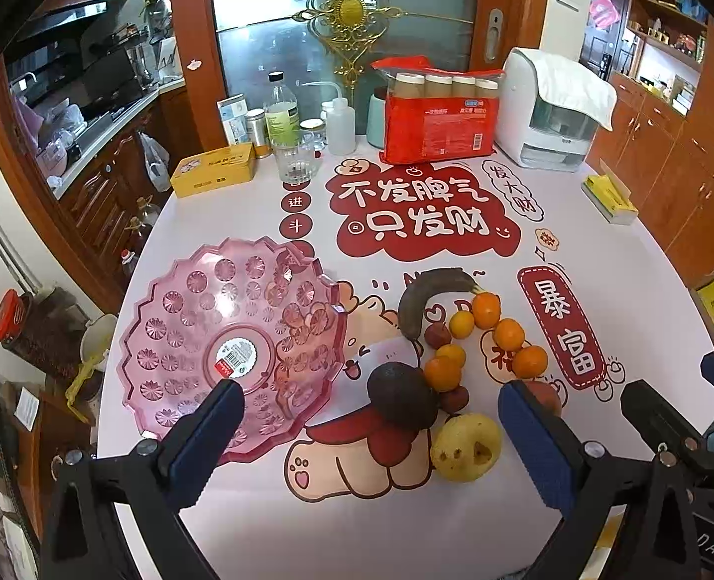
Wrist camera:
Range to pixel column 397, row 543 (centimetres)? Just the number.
22.6
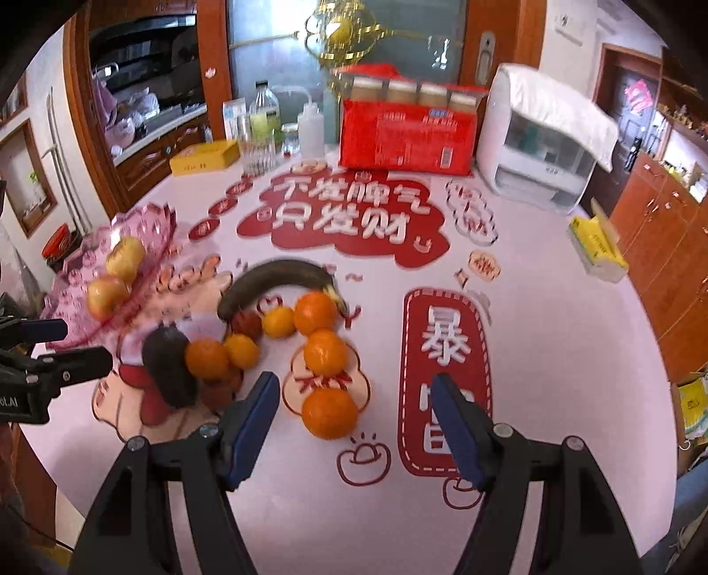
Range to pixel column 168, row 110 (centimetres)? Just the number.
103.8
